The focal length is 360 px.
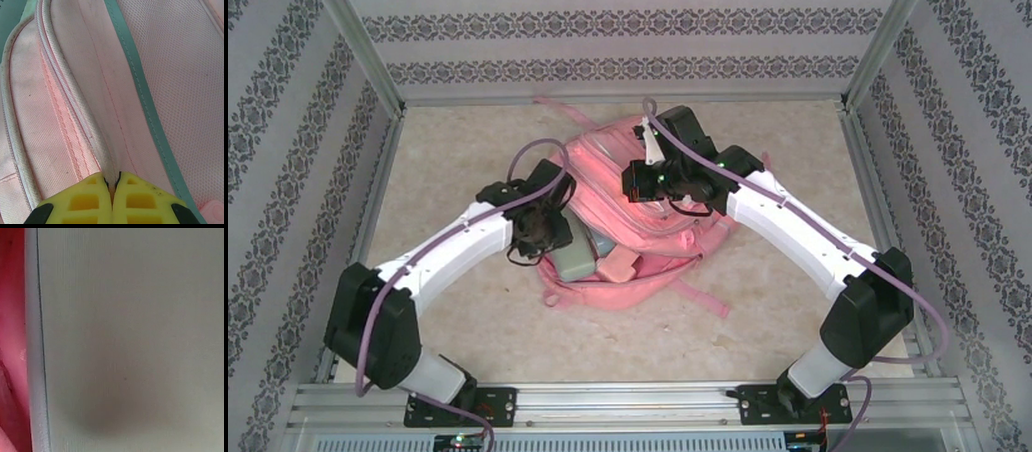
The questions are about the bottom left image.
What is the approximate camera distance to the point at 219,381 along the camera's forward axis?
0.128 metres

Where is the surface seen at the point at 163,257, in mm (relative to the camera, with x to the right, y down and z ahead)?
(16, -26, 119)

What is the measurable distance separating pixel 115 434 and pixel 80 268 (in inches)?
2.14

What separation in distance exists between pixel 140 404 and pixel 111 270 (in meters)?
0.044

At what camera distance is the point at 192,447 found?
0.415 feet

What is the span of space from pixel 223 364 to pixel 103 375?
0.043 m

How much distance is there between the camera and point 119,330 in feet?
0.383

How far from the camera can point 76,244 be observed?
0.112 m

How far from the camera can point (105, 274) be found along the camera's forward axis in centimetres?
11.5

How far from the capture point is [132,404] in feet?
0.392

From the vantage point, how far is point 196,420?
0.414 ft

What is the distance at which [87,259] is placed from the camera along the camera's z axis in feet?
0.370

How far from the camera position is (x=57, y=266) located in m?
0.111

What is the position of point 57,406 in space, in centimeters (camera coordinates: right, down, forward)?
(-1.7, 2.1, 11.4)

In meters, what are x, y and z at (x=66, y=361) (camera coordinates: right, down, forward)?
(-0.014, 0.007, 0.113)

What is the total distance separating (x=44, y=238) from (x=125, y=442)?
7.0 cm
